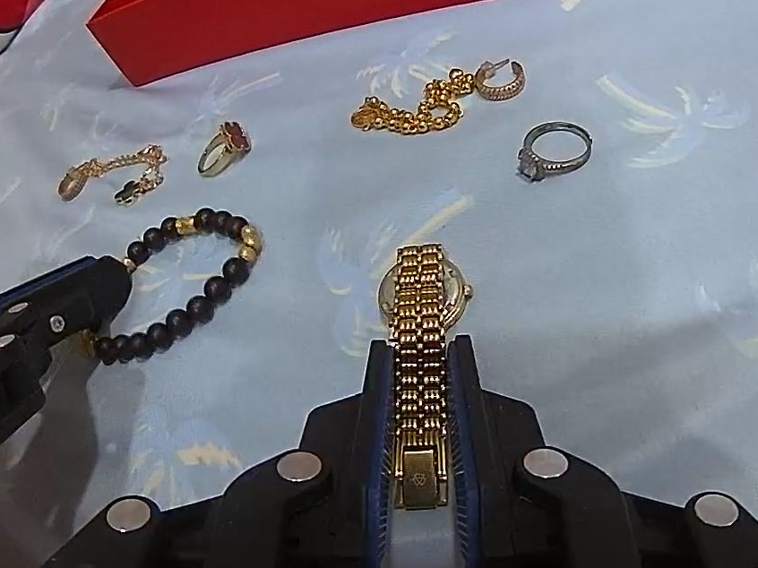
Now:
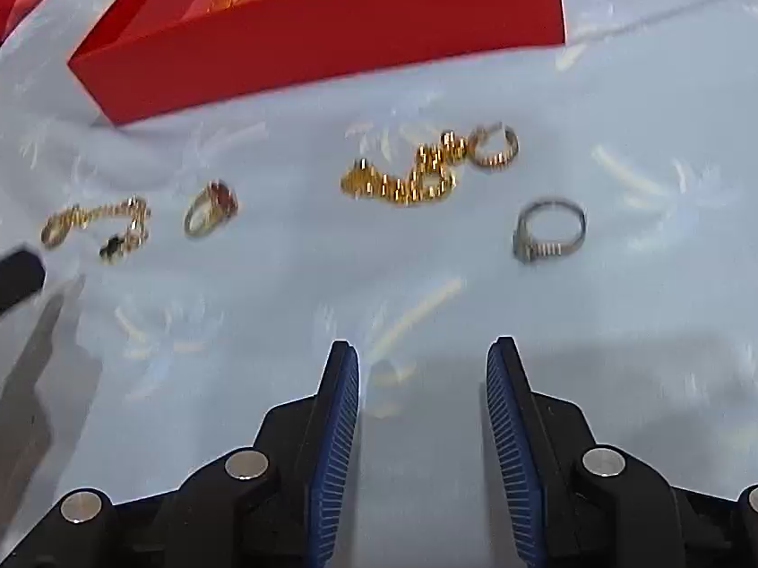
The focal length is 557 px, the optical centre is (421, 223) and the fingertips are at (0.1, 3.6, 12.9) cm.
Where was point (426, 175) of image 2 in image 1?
[434, 108]
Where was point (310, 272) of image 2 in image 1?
[319, 199]
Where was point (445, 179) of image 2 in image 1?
[453, 110]
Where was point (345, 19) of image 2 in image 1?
out of view
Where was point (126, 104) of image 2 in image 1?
[145, 64]
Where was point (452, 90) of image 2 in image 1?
[460, 31]
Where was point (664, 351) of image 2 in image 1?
[672, 259]
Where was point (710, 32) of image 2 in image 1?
out of view
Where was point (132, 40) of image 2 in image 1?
out of view
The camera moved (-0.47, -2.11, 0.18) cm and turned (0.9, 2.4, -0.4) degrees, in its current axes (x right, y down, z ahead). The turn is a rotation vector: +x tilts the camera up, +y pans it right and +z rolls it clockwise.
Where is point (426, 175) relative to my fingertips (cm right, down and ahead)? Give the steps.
In image 1: (434, 108)
Lens distortion: small
Without the rotation = (434, 108) rotated by (-0.9, -2.4, 0.4) degrees = (411, 117)
Shift in y = 117 − 175 = -58 px
Pixels from centre = 117 − 223 = -106 px
Depth = (focal length × move down − pixels from centre × move ahead) ÷ shift = (557 × (-2.11) − (-106) × 0.18) ÷ (-58) = (-1175.27 − (-19.08)) ÷ (-58) = -1156.19 ÷ (-58) = 19.9 cm
Right of the camera = (x − centre x) × depth ÷ focal length = (426 − 421) × 19.9 ÷ 557 = 0.2 cm
Down from the camera = (y − centre y) × depth ÷ focal length = (175 − 223) × 19.9 ÷ 557 = -1.7 cm
Offset = (right, down, depth) − fingertips = (0.2, -1.7, 19.9) − (0.1, 3.6, 12.9) = (0.1, -5.3, 7.0) cm
If I closed now, would that point be between the fingertips? no
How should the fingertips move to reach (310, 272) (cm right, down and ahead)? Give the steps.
In image 1: (319, 199)
Lens distortion: small
Without the rotation = (319, 199) rotated by (-0.9, -2.4, 0.4) degrees = (295, 207)
Shift in y = 207 − 272 = -65 px
Pixels from centre = 207 − 223 = -16 px
Depth = (focal length × move down − pixels from centre × move ahead) ÷ shift = (557 × (-2.11) − (-16) × 0.18) ÷ (-65) = (-1175.27 − (-2.88)) ÷ (-65) = -1172.39 ÷ (-65) = 18.0 cm
Right of the camera = (x − centre x) × depth ÷ focal length = (310 − 421) × 18.0 ÷ 557 = -3.6 cm
Down from the camera = (y − centre y) × depth ÷ focal length = (272 − 223) × 18.0 ÷ 557 = 1.6 cm
Offset = (right, down, depth) − fingertips = (-3.6, 1.6, 18.0) − (0.1, 3.6, 12.9) = (-3.7, -2.0, 5.1) cm
If I closed now, would that point be between the fingertips? no
